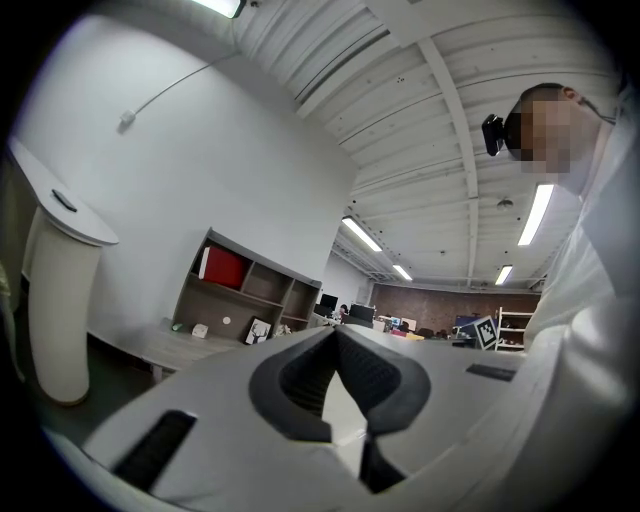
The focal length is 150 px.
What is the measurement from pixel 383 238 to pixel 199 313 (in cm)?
328.6

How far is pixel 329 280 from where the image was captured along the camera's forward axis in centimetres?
415.3

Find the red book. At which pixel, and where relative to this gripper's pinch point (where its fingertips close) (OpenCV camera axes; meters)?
(225, 268), offset (-0.560, 0.033, 0.609)

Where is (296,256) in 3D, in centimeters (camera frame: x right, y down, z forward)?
(-24.9, 3.1, 118.7)

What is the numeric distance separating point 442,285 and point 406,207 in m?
3.51

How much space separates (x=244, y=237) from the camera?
921mm

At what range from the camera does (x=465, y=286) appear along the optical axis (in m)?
3.50

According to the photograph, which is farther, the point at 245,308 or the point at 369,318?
the point at 369,318

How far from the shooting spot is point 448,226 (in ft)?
6.76

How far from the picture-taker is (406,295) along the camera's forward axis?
4.82 metres

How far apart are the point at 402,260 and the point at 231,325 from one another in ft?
13.28

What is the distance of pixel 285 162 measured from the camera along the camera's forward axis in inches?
43.49

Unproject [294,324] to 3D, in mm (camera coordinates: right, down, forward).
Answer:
(-266, 582, 1128)

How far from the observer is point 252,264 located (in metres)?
0.84

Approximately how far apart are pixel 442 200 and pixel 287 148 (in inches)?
79.22

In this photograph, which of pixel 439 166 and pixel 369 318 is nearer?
pixel 439 166

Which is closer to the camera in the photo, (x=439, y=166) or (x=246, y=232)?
(x=246, y=232)

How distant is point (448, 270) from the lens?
3.34 m
